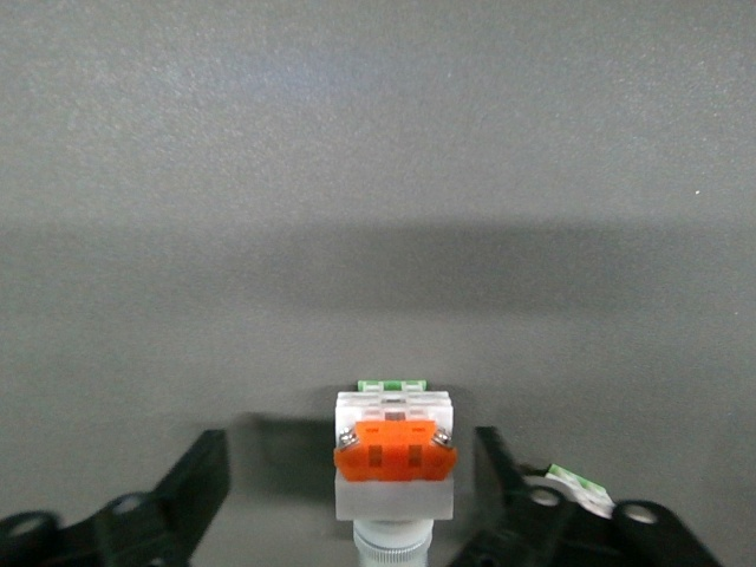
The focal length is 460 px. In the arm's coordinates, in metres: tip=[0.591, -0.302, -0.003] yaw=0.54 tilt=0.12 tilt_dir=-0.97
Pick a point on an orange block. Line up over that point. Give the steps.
Orange block: at (395, 455)
Going straight down, the gripper lands at: (352, 461)
Error right in the image: about 0.014 m
Error up in the image: about 0.017 m
Image right, in the arm's axes = (cos(yaw), sin(yaw)) = (cos(0.54), sin(0.54)) = (0.858, 0.514)
Image up, in the arm's axes = (-sin(yaw), cos(yaw)) = (-0.514, 0.858)
Move = error right * image right + error up * image up = 0.014 * (0.858, 0.514) + 0.017 * (-0.514, 0.858) = (0.003, 0.022) m
Target = tip + move = (0.591, -0.302) + (0.003, 0.022) = (0.594, -0.280) m
Distance to move = sqrt(0.003^2 + 0.022^2) = 0.022 m
Already lined up (within 0.02 m)? 0.022 >= 0.02, so no
